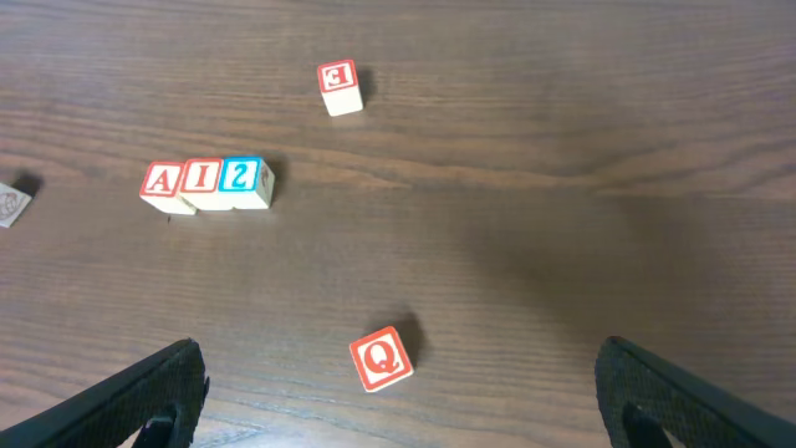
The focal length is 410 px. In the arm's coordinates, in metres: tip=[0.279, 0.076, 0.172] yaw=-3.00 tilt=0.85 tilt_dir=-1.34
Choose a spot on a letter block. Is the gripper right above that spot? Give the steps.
Letter block: pixel (382, 362)
Spot straight below the gripper: (422, 391)
Gap right in the picture: about -0.023 m
Gap up in the picture: about 0.014 m
Picture right, in the arm's axes = (cos(yaw), sin(yaw)) = (cos(-3.00), sin(-3.00)) = (-0.990, -0.141)
Picture up, in the arm's axes = (-sin(yaw), cos(yaw)) = (0.141, -0.990)
Move = gap right * picture right + gap up * picture up = -0.023 * (-0.990, -0.141) + 0.014 * (0.141, -0.990) = (0.025, -0.011) m
New position = tip + move = (0.279, 0.076) + (0.025, -0.011) = (0.304, 0.065) m
Distance to move = sqrt(0.025^2 + (-0.011)^2) = 0.027 m
Lined up (within 0.02 m)? 0.027 >= 0.02, so no
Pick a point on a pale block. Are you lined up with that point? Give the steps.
Pale block: pixel (200, 192)
Spot straight below the gripper: (422, 391)
Gap right in the picture: about -0.159 m
Gap up in the picture: about 0.133 m
Picture right, in the arm's axes = (cos(yaw), sin(yaw)) = (cos(-3.00), sin(-3.00)) = (-0.990, -0.141)
Picture up, in the arm's axes = (-sin(yaw), cos(yaw)) = (0.141, -0.990)
Move = gap right * picture right + gap up * picture up = -0.159 * (-0.990, -0.141) + 0.133 * (0.141, -0.990) = (0.176, -0.109) m
New position = tip + move = (0.279, 0.076) + (0.176, -0.109) = (0.455, -0.033) m
Distance to move = sqrt(0.176^2 + (-0.109)^2) = 0.207 m
Lined up (within 0.02 m)? 0.207 >= 0.02, so no
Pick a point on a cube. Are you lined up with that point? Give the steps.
Cube: pixel (338, 81)
Spot straight below the gripper: (422, 391)
Gap right in the picture: about -0.061 m
Gap up in the picture: about 0.228 m
Picture right, in the arm's axes = (cos(yaw), sin(yaw)) = (cos(-3.00), sin(-3.00)) = (-0.990, -0.141)
Picture up, in the arm's axes = (-sin(yaw), cos(yaw)) = (0.141, -0.990)
Move = gap right * picture right + gap up * picture up = -0.061 * (-0.990, -0.141) + 0.228 * (0.141, -0.990) = (0.093, -0.217) m
New position = tip + move = (0.279, 0.076) + (0.093, -0.217) = (0.372, -0.141) m
Distance to move = sqrt(0.093^2 + (-0.217)^2) = 0.236 m
Lined up (within 0.02 m)? 0.236 >= 0.02, so no
